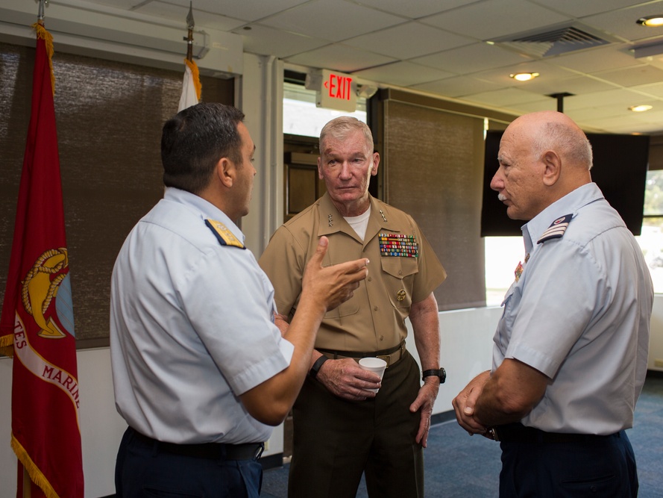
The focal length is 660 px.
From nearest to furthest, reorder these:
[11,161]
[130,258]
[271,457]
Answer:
[130,258]
[11,161]
[271,457]

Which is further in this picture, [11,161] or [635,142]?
[635,142]

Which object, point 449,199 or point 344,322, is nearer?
point 344,322

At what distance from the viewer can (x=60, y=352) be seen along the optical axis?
2.87 m

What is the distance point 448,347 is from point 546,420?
3.82 meters

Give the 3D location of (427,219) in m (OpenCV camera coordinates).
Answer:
(0.77, -0.23, 5.30)

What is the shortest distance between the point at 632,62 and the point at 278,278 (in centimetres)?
320

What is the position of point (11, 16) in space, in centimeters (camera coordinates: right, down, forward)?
(-145, -105, 300)

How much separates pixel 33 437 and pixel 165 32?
6.80ft

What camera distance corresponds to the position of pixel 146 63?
11.9 feet

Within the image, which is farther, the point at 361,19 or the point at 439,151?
the point at 439,151

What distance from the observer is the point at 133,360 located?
4.69 feet

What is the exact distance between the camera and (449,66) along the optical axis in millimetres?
4421

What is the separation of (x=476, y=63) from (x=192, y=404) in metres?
3.58

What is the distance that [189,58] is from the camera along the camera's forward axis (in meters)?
3.38

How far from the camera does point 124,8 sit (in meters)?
3.32

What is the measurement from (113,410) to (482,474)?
222 centimetres

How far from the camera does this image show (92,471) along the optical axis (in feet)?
11.4

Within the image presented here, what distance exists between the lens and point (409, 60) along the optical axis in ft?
14.0

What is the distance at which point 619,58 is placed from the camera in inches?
165

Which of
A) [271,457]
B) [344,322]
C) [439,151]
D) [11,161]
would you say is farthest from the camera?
[439,151]

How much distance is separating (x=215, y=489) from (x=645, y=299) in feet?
3.64

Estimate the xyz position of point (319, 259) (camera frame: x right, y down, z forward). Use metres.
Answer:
(-0.03, 0.02, 1.51)
